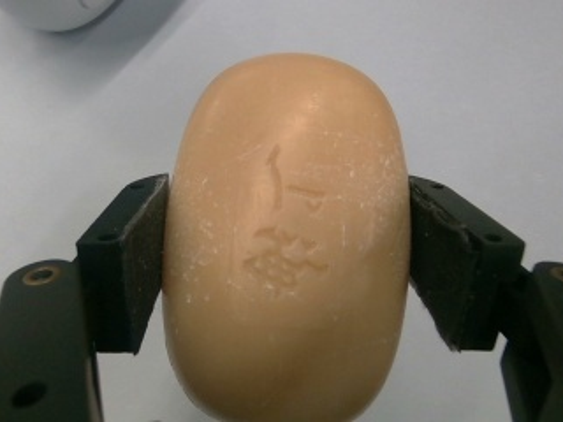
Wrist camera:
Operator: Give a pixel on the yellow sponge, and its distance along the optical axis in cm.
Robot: I don't see a yellow sponge.
Operator: Give the depth of the peach-coloured soap bar located at <285, 238> relative to the camera. I need it in cm.
Robot: The peach-coloured soap bar located at <285, 238> sits about 8.0 centimetres away.
